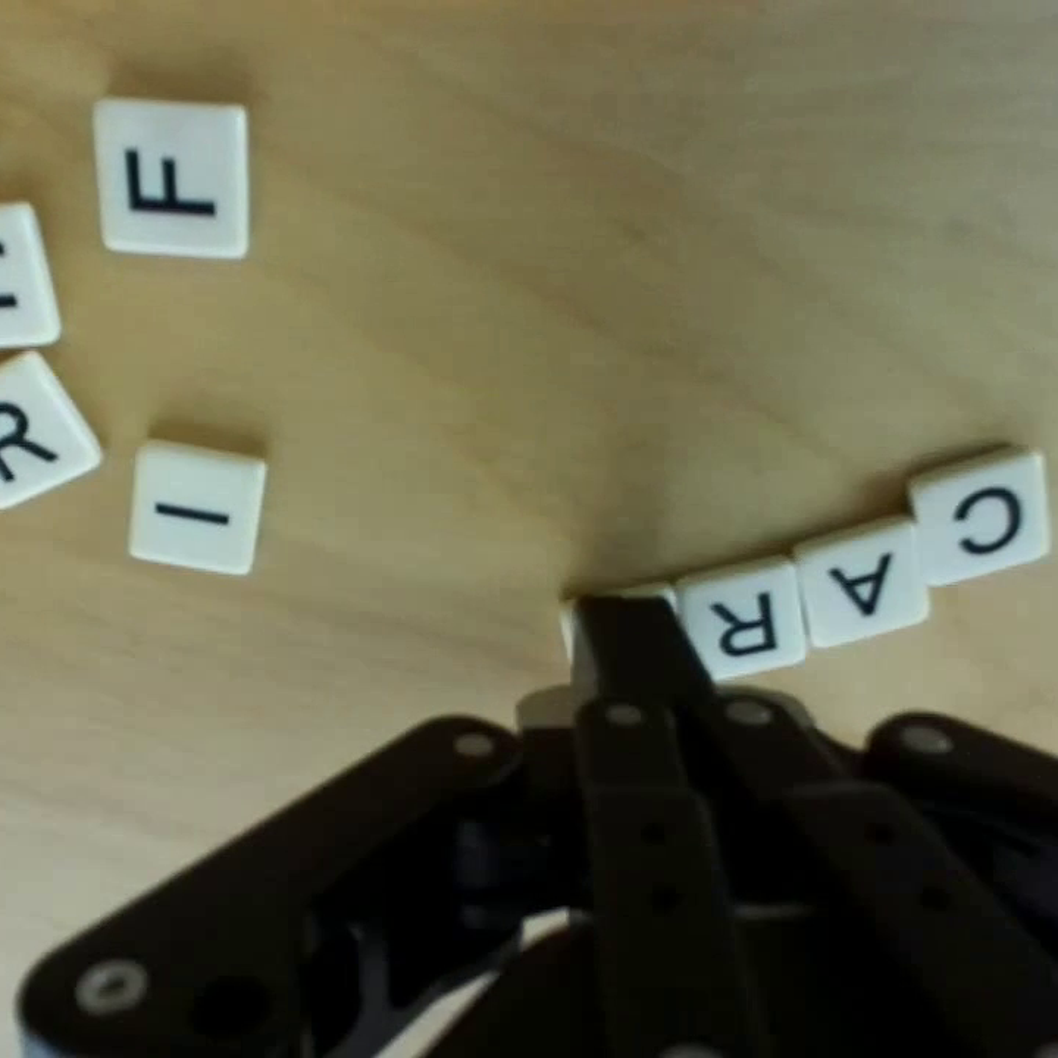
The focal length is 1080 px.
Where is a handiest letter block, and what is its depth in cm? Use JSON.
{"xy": [980, 501], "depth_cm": 16.3}
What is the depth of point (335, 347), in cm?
15.4
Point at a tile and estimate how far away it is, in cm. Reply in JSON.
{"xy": [8, 420], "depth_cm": 15.4}
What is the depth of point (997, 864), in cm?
11.4
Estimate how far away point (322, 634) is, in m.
0.176
